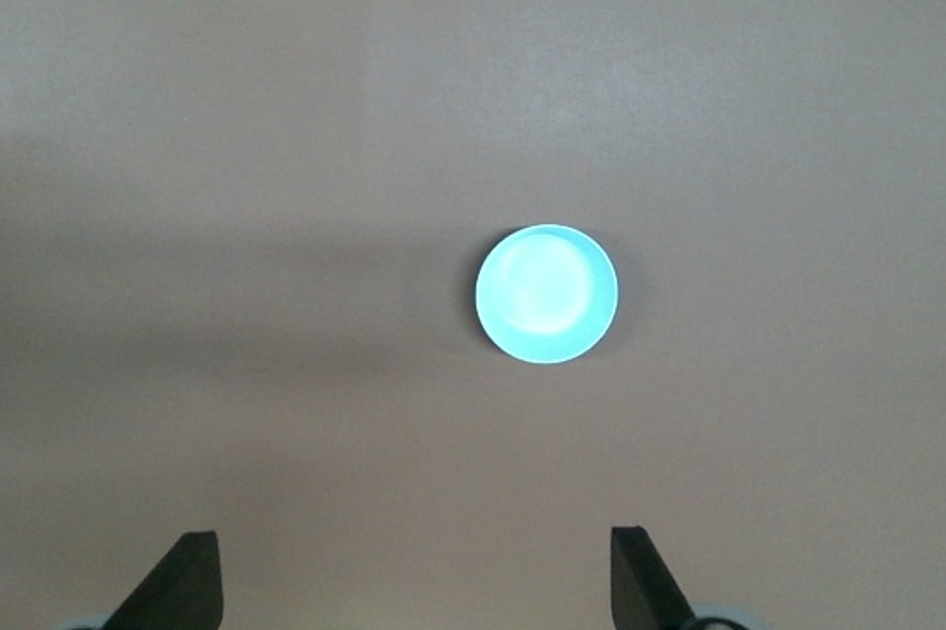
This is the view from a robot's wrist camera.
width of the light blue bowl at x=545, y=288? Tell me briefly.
I'd say 4.7 inches.
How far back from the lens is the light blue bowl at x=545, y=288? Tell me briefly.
23.1 inches.
